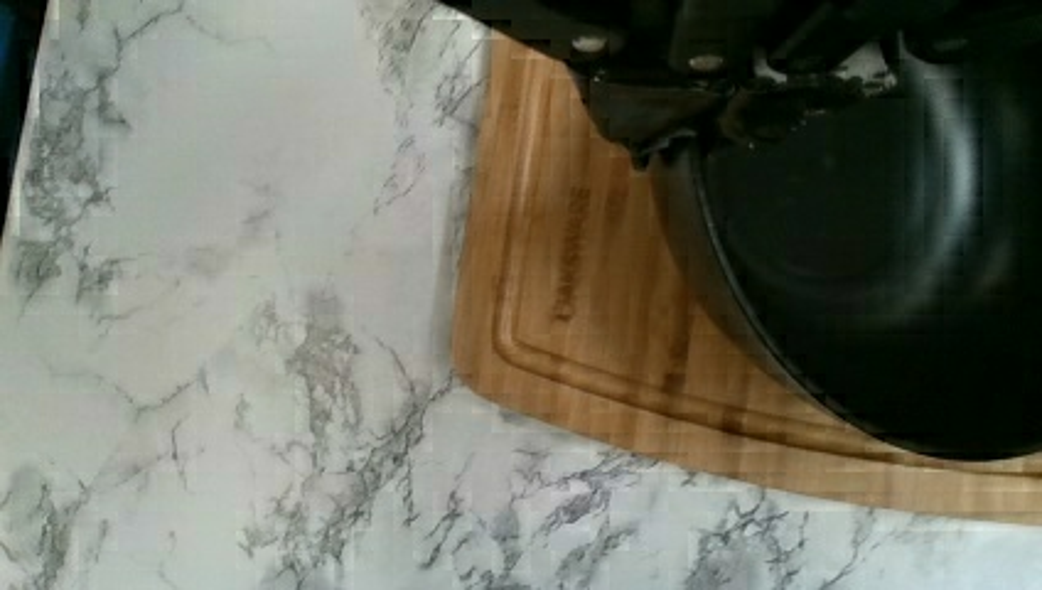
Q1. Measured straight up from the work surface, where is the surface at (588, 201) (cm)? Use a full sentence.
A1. Measured up from the work surface, the surface at (588, 201) is at 1.9 centimetres.

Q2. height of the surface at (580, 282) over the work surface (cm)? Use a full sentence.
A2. Relative to the work surface, the height of the surface at (580, 282) is 1.9 centimetres.

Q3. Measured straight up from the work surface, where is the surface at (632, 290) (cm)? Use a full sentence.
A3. The surface at (632, 290) is 1.9 centimetres above the work surface.

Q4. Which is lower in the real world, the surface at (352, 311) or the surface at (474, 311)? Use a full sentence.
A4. Of the surface at (352, 311) and the surface at (474, 311), the surface at (352, 311) is lower.

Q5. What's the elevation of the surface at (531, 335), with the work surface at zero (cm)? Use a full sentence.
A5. Relative to the work surface, the height of the surface at (531, 335) is 1.9 centimetres.

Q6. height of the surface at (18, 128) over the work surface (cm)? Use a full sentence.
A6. Relative to the work surface, the height of the surface at (18, 128) is 0.0 centimetres.

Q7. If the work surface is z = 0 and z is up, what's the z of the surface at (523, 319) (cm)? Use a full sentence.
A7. Relative to the work surface, the height of the surface at (523, 319) is 1.9 centimetres.

